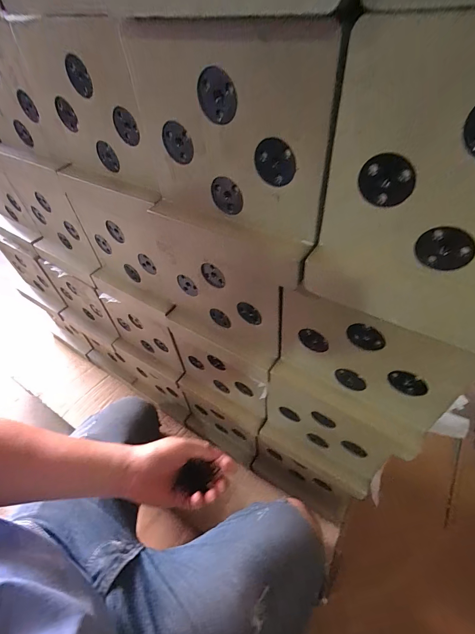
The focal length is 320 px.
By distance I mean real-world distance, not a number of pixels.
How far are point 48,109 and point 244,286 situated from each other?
0.312 meters

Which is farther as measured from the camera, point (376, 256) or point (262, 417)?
point (262, 417)

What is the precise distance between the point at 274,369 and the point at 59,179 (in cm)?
39.0

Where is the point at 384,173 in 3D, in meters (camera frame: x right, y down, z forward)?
(0.098, -0.096, 0.212)

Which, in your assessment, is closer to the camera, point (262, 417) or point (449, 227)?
point (449, 227)

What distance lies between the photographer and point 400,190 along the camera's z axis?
21.1 centimetres

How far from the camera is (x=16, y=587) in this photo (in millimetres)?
271

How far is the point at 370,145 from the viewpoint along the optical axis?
0.666 ft

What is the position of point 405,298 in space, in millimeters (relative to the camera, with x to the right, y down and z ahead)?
(131, -14, 245)

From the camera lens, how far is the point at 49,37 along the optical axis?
0.303 meters

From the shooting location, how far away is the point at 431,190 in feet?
0.663

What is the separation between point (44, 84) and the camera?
34.1 centimetres

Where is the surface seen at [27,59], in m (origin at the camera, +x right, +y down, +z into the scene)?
(-0.216, -0.265, 0.326)

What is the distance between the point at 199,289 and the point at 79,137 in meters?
0.227

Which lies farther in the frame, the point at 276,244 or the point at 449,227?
the point at 276,244

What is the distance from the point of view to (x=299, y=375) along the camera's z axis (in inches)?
16.31

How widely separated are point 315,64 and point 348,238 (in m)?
0.114

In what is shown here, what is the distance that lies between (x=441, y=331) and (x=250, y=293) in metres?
0.190

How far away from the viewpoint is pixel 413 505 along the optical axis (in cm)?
74.8

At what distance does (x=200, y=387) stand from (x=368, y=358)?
35.8 centimetres

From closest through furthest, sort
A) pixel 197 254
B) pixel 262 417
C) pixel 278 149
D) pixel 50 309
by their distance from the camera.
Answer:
pixel 278 149, pixel 197 254, pixel 262 417, pixel 50 309

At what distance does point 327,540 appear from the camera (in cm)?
58.8

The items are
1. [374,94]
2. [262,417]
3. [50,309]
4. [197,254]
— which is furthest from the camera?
[50,309]
